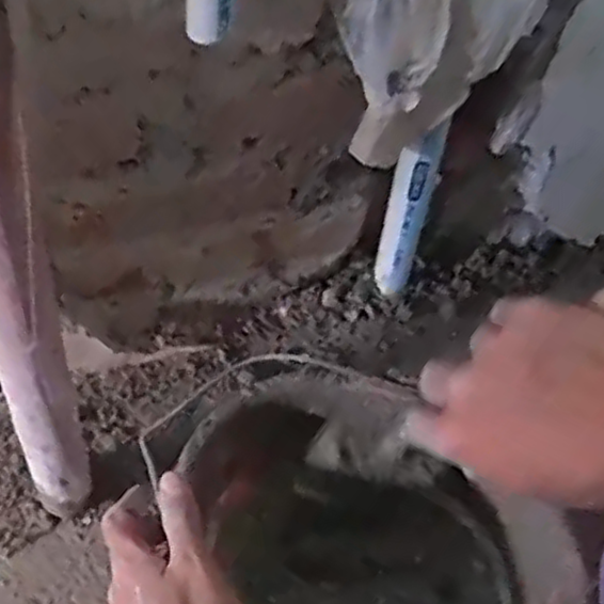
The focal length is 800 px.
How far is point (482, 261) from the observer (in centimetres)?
81.7

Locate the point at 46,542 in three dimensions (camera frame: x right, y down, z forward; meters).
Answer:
(-0.202, 0.190, 0.599)

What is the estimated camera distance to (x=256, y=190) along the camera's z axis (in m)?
0.653

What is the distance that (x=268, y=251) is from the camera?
71.0 cm

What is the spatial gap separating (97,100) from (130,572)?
29.5 centimetres

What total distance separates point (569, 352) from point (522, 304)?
0.039m

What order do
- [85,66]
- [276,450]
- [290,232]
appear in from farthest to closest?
[290,232], [276,450], [85,66]

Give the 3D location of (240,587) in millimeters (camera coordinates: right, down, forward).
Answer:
(-39, 187, 507)

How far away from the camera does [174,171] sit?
0.596 meters

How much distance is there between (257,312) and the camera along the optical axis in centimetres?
75.3

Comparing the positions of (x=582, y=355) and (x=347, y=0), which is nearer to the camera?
(x=582, y=355)

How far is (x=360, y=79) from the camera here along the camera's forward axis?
56.7cm

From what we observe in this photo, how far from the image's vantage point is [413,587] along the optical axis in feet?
1.723

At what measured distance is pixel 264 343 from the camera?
750 mm

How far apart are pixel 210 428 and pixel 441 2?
0.959 ft

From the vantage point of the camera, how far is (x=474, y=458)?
39.9 centimetres

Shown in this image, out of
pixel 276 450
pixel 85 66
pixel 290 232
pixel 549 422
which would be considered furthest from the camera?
pixel 290 232

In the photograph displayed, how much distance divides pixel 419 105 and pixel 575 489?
300 millimetres

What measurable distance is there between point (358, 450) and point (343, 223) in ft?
0.871

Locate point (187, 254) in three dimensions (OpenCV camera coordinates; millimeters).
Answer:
(-96, -39, 670)

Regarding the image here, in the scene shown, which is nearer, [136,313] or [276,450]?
[276,450]

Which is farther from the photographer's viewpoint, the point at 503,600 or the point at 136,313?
the point at 136,313

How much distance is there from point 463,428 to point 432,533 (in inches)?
7.02
